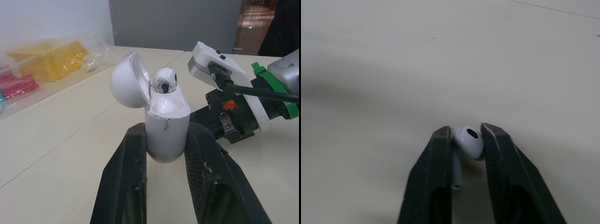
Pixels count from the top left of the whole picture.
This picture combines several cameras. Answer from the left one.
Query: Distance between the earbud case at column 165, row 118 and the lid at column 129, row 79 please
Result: Estimated: 0.8 inches.
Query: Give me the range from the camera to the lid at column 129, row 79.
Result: I'd estimate 2.8 inches.
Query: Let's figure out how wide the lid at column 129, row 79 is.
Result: Close to 0.7 inches.
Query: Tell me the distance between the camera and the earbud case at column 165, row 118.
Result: Roughly 2.9 inches from the viewpoint.
